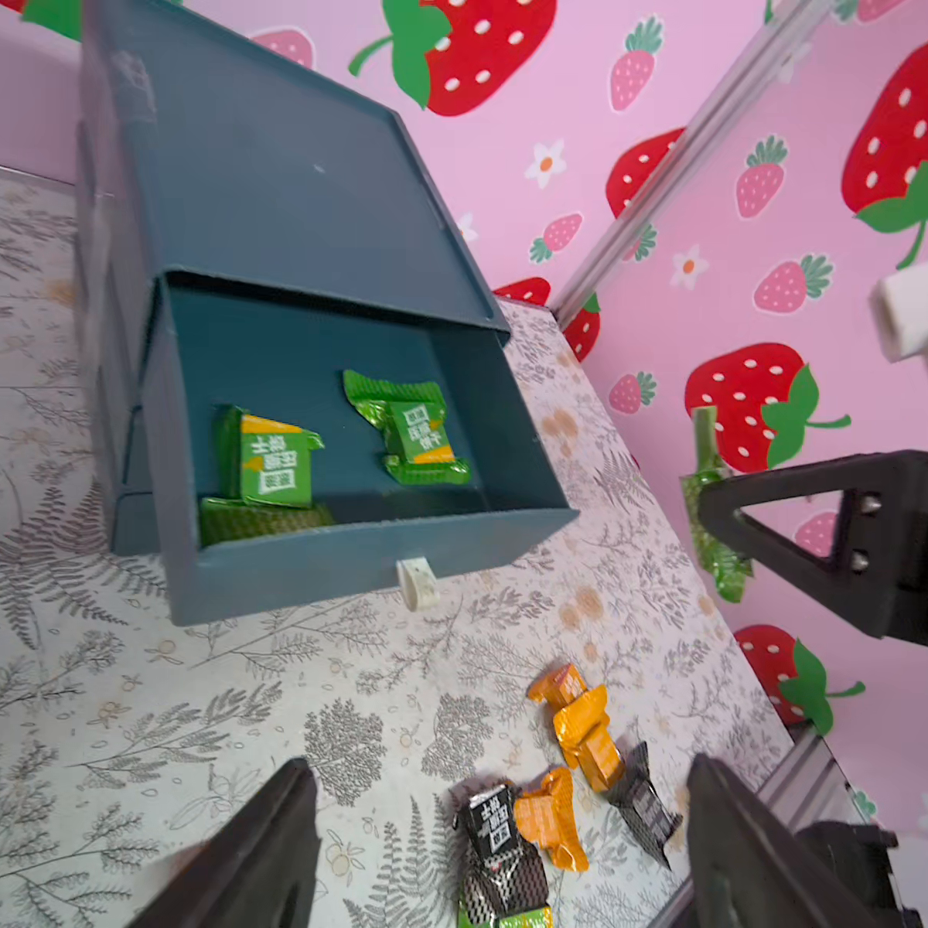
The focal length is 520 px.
Distance, please: fingertips to the drawer near (264, 369).
(a) 236 millimeters
(b) 125 millimeters
(a) 236 millimeters
